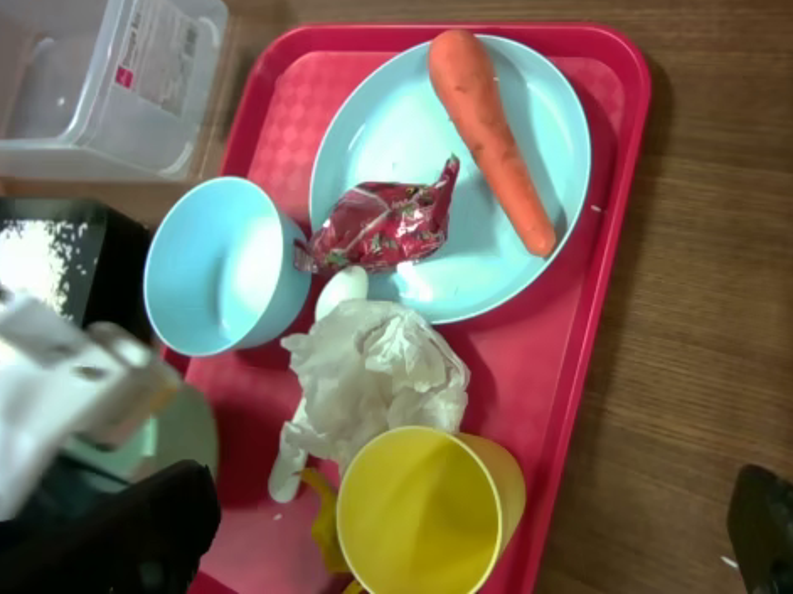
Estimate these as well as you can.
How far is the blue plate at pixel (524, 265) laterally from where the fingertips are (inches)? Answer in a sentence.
It comes to 1.2in to the right.
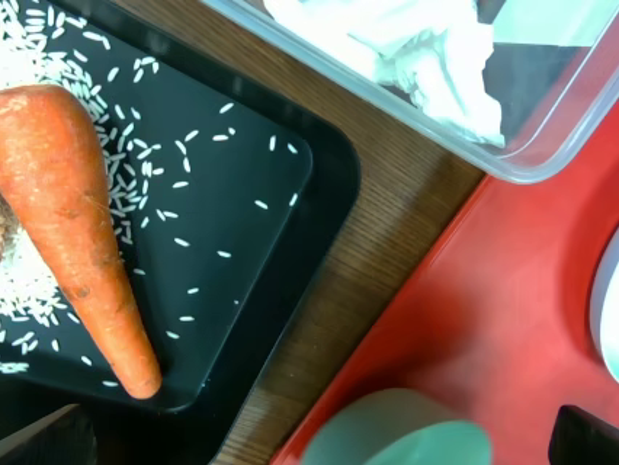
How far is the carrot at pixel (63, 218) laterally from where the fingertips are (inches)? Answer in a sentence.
It comes to 3.8in to the left.
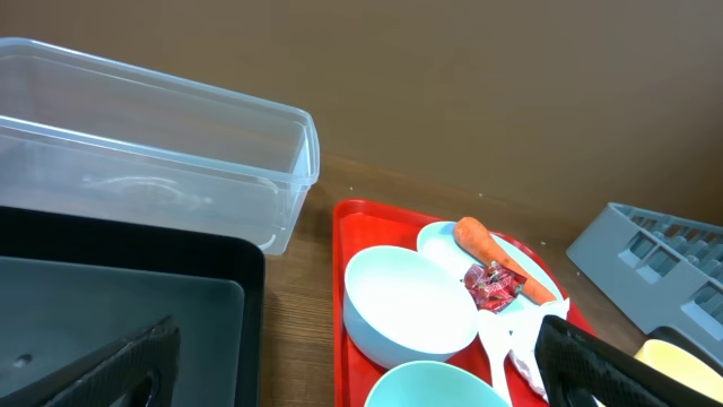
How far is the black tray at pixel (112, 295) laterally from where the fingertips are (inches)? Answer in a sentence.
It comes to 7.3in to the left.
